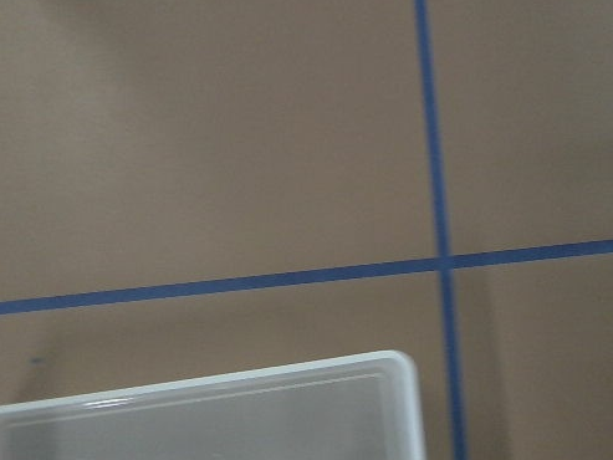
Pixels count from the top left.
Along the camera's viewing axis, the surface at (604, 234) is 421 mm out.
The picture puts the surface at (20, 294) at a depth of 463 mm.
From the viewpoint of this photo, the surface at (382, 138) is 455 mm away.
